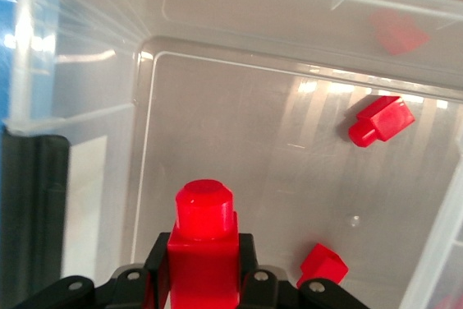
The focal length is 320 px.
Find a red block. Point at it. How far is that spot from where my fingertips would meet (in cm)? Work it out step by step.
Where the fingertips would meet: at (205, 264), depth ≈ 16.4 cm
Red block: at (203, 254), depth ≈ 13.7 cm
Forward = object depth - fingertip depth = 13.7 - 16.4 = -2.7 cm
Right of the fingertips ≈ 0.1 cm
Down from the fingertips ≈ -1.5 cm
Distance = √(forward² + right² + down²) = √((-2.7)² + 0.1² + (-1.5)²) = 3.1 cm
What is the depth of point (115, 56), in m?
0.270
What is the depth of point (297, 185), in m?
0.354
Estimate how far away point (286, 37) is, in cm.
25.6
